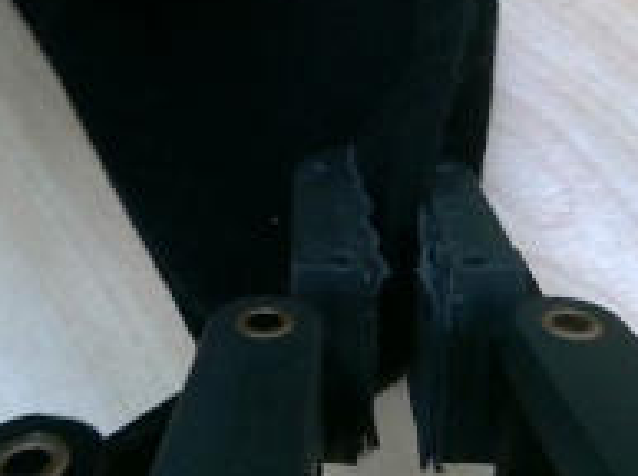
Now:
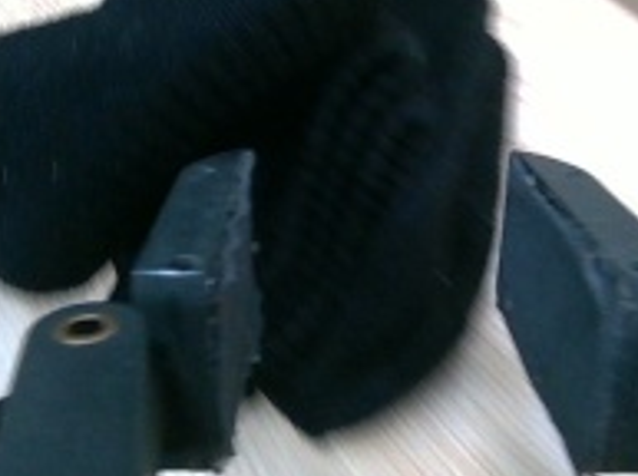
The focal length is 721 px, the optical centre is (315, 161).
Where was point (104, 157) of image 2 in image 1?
moved
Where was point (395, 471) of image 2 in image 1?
hidden
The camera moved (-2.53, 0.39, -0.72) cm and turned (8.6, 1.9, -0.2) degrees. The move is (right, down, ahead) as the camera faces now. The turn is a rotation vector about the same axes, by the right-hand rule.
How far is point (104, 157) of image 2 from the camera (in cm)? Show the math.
In image 1: it moved, so can't triangulate
Depth by eye ≈ 10.2 cm
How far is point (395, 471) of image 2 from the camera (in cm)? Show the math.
In image 1: hidden, so can't triangulate
Depth by eye ≈ 12.8 cm
